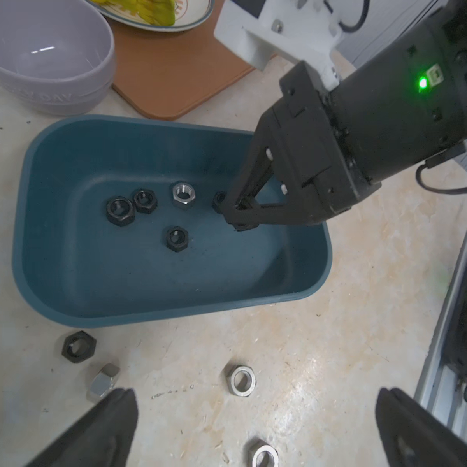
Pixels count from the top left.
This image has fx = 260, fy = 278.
Operator: If the gripper swept sideways toward the black nut @ (x=80, y=344), which of its sides, left or right, would the gripper reach first, as seen from the camera?
Robot: Right.
Operator: A caption banner slides in from one edge of the photo. From which edge, bottom or top, must it come to cover the black nut @ (x=80, y=344) before the dark nut @ (x=144, y=197)?
Robot: Bottom.
Operator: Is 'go right' good advice for getting the gripper to the dark nut @ (x=144, y=197), judging by the camera view?
Robot: No.
